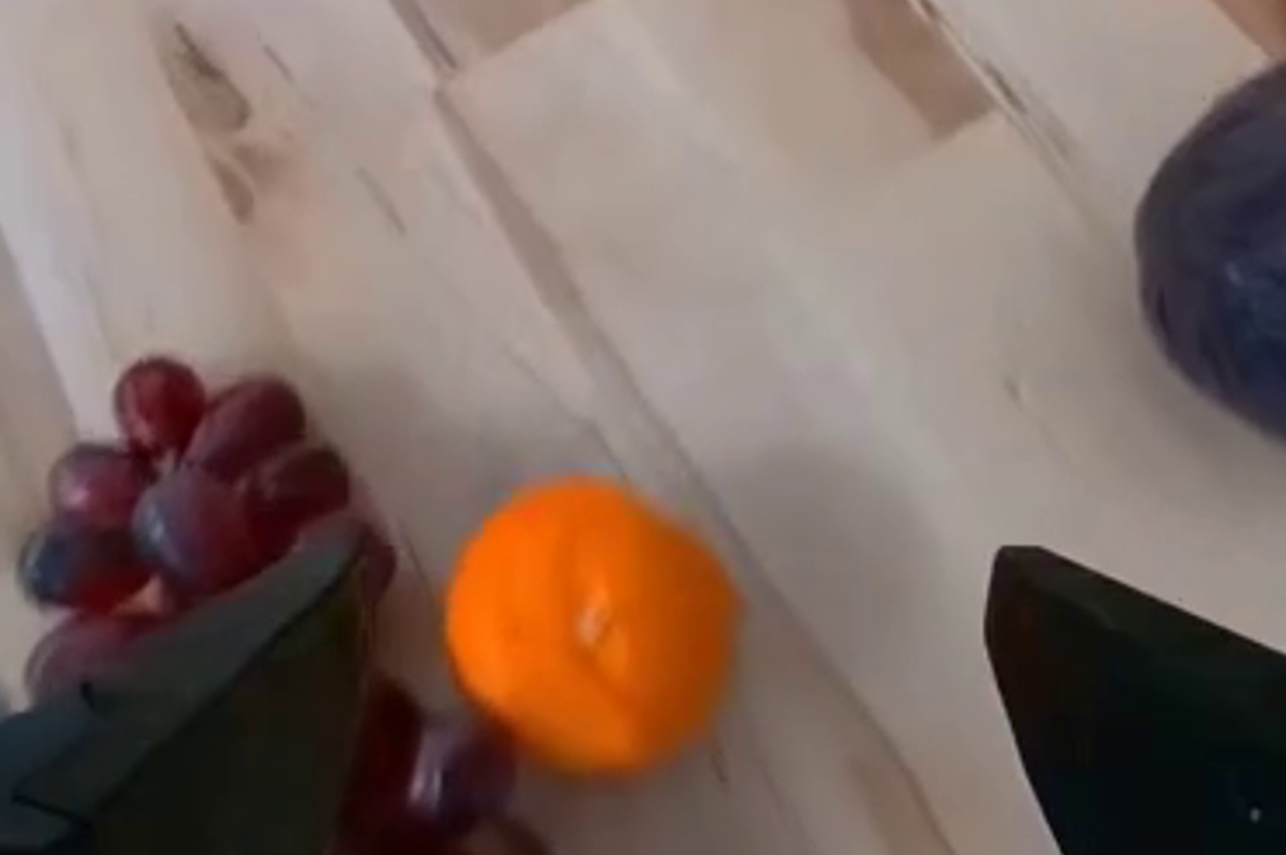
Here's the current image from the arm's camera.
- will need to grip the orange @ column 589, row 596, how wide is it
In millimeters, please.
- roughly 43 millimeters
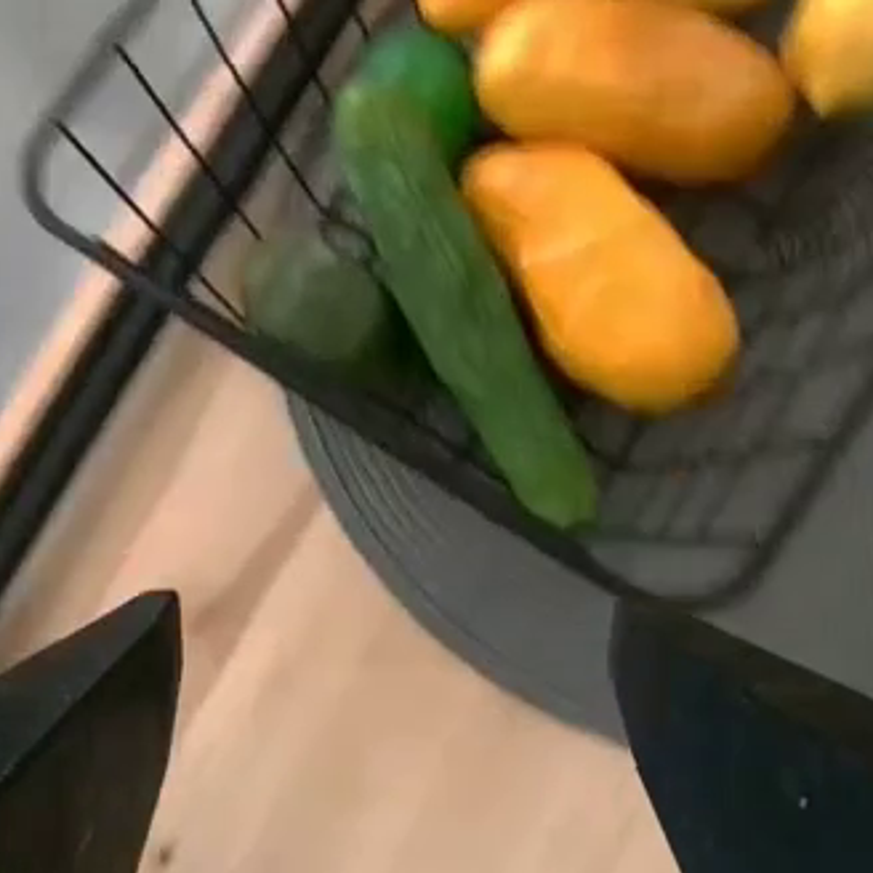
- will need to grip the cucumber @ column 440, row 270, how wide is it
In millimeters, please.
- roughly 34 millimeters
